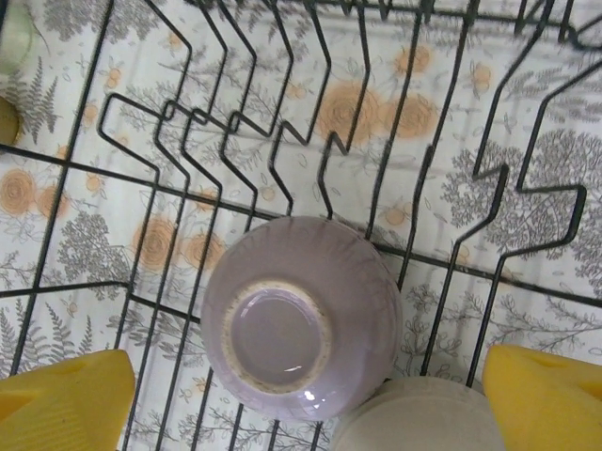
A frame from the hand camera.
Looking at this photo, what's the depth of the point at (37, 65)?
Options: 45.6 centimetres | 32.0 centimetres | 64.9 centimetres
Answer:
32.0 centimetres
What's the camera's distance to the point at (439, 265)?
Options: 23.5 centimetres | 13.9 centimetres
Answer:
23.5 centimetres
More than 3.3 centimetres between the camera and the point at (546, 425)?
Options: No | Yes
Answer:
Yes
How far do you reckon the point at (199, 277) is from the point at (439, 265)?
Options: 16.9 centimetres | 11.1 centimetres
Answer:
16.9 centimetres
what depth is the point at (209, 265) at
Options: 27.2 centimetres | 55.9 centimetres | 13.2 centimetres | 115.2 centimetres
Answer:
27.2 centimetres
the point at (303, 339) further from lens than the point at (371, 14)
Options: Yes | No
Answer:
No
Depth of the point at (199, 277) from the viewer?
Options: 4.8 centimetres | 8.6 centimetres | 15.3 centimetres | 27.2 centimetres
Answer:
27.2 centimetres
